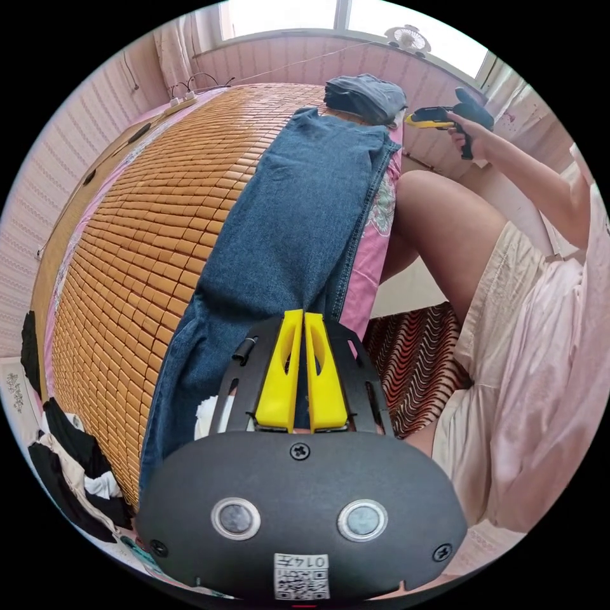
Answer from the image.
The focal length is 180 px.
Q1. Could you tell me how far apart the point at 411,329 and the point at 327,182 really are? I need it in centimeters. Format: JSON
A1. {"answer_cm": 38.4}

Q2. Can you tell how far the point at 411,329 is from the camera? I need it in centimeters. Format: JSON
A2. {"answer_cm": 40.7}

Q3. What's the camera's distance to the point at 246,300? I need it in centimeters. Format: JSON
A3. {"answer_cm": 23.3}

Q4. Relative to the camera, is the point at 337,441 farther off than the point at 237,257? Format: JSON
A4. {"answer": false}

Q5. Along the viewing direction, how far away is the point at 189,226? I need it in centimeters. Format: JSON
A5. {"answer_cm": 26.7}

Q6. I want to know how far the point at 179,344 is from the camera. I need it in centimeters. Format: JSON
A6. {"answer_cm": 20.8}

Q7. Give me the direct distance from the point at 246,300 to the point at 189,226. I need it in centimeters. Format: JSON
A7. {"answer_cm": 20.3}

